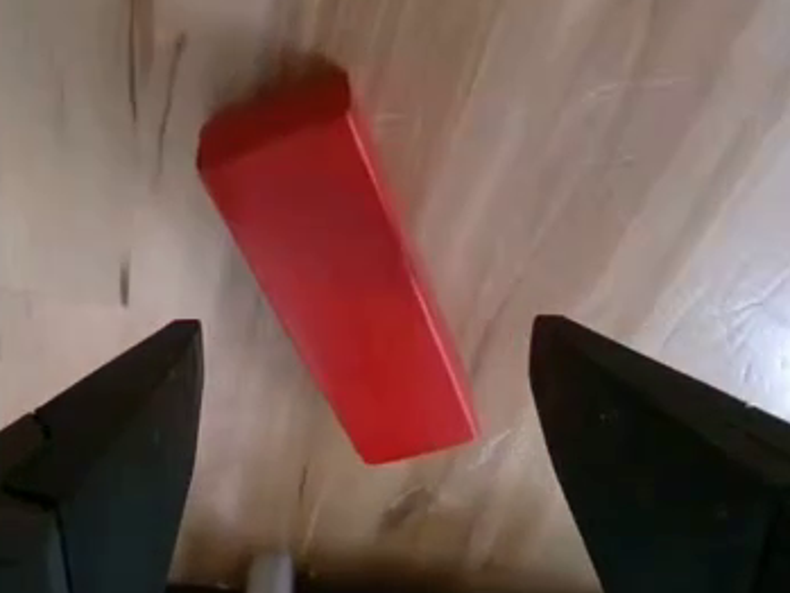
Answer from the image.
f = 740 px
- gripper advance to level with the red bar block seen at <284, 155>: 0.7 cm.
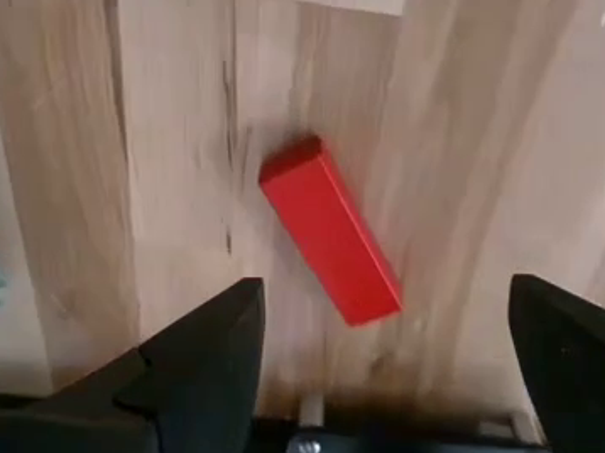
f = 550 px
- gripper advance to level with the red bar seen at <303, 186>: 8.5 cm.
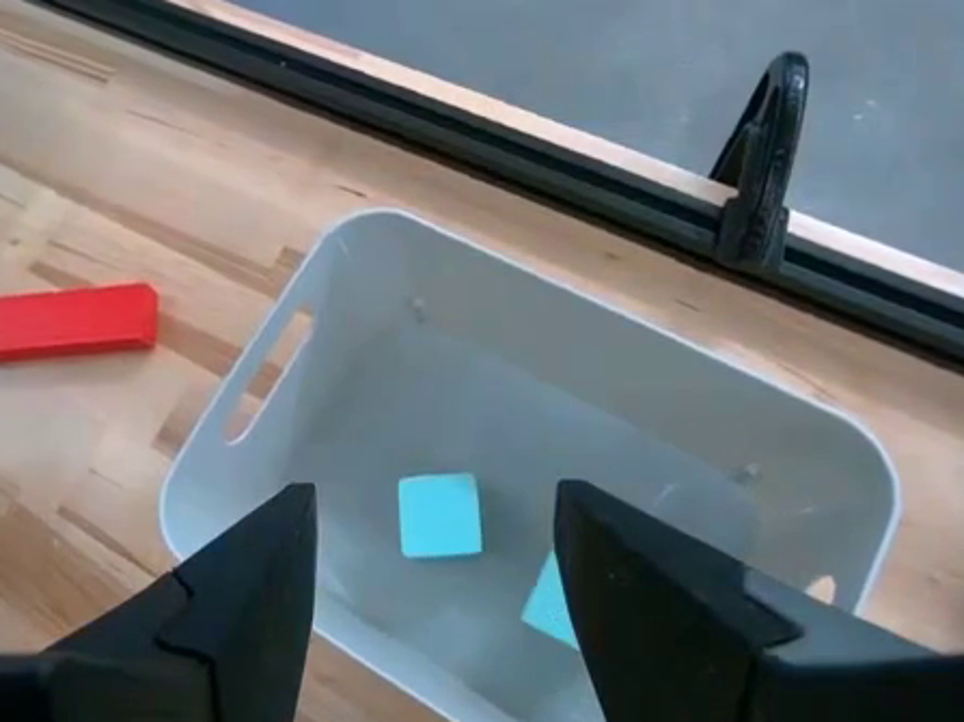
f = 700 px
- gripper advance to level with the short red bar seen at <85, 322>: 22.2 cm.
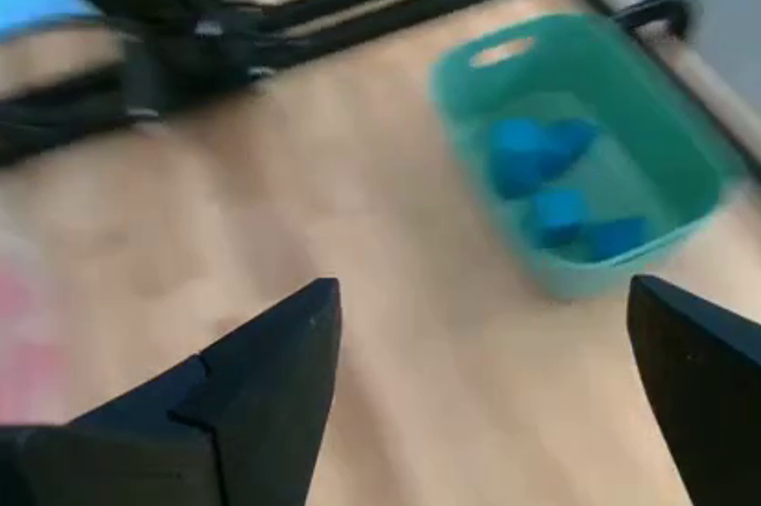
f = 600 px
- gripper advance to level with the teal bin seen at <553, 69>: 40.9 cm.
